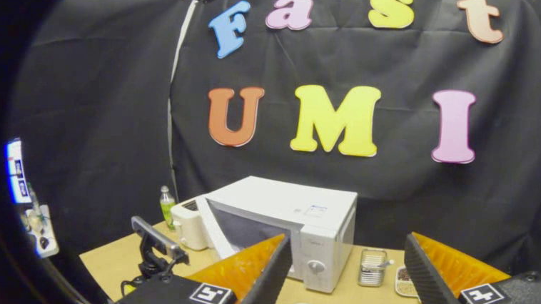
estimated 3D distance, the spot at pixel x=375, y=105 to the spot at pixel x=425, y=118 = 0.204 m.
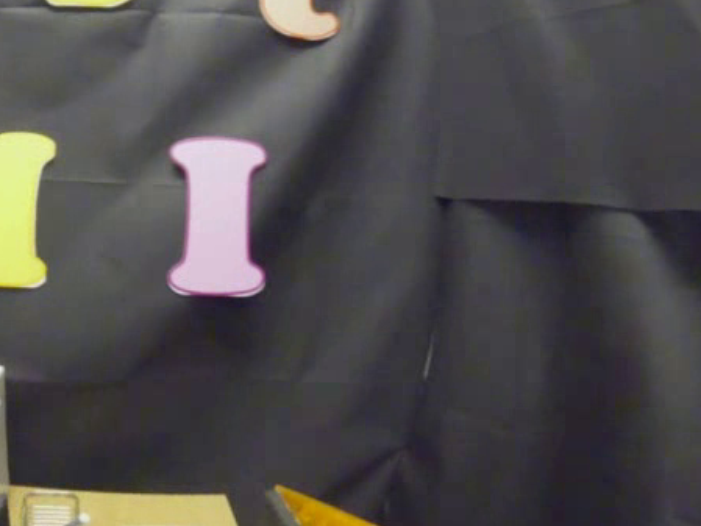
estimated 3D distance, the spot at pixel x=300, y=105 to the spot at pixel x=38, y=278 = 0.613 m.
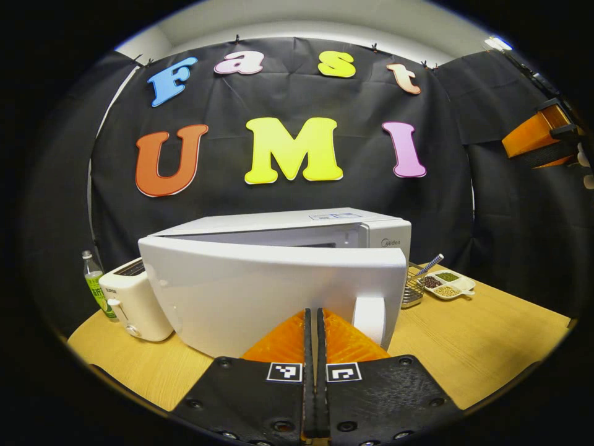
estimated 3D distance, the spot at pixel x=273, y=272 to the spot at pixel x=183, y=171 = 0.641 m.
